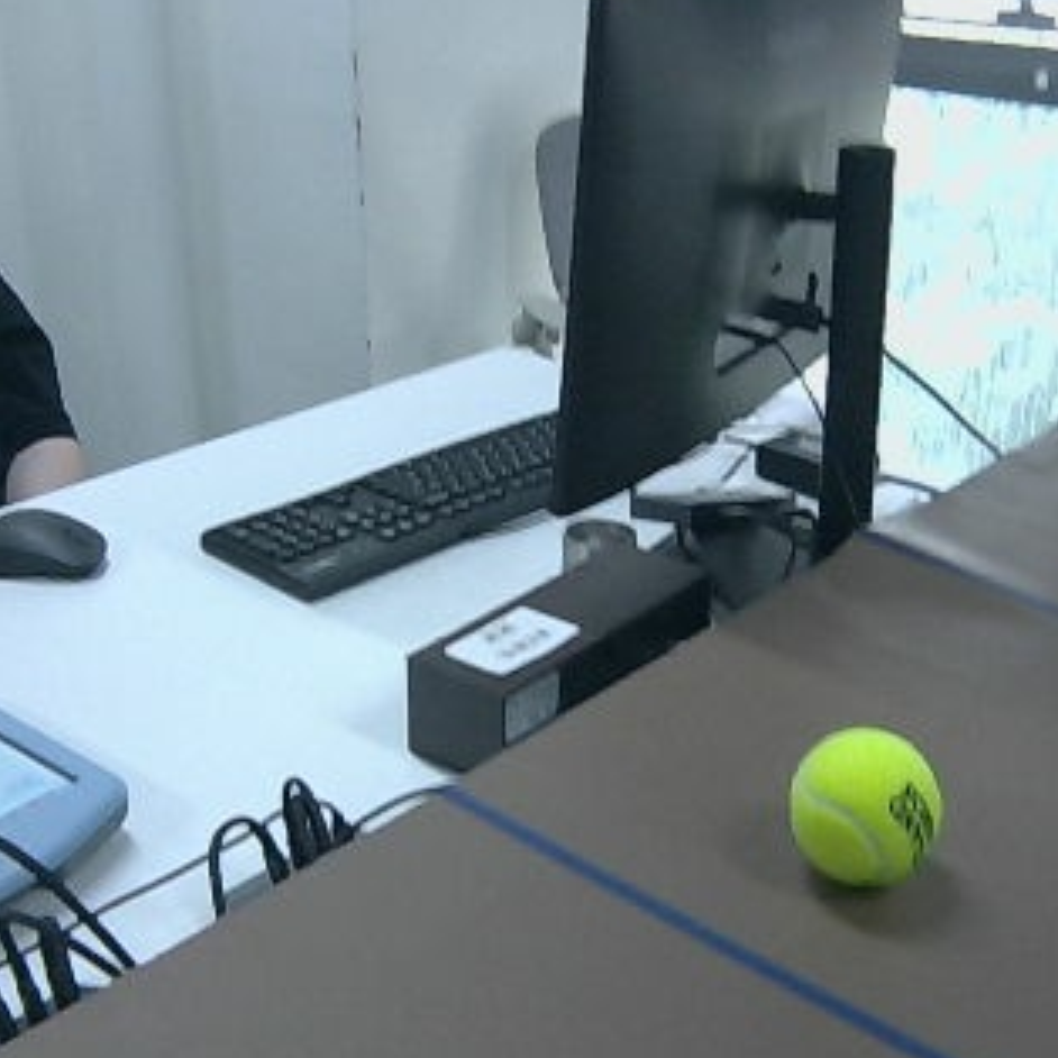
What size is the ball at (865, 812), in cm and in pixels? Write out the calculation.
Real size ≈ 6.8 cm
Edges: (865, 729), (865, 884)
Size in the image = 884 − 729 = 155 px
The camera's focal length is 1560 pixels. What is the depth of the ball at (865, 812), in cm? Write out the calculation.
Depth = focal length × real size ÷ size in the image = 1560 × 6.8 ÷ 155 = 68.4 cm
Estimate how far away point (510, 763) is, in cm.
79.3
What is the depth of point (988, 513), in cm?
110.0
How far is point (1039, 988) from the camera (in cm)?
65.0
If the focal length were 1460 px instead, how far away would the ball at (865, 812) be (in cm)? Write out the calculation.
Depth = focal length × real size ÷ size in the image = 1460 × 6.8 ÷ 155 = 64.1 cm
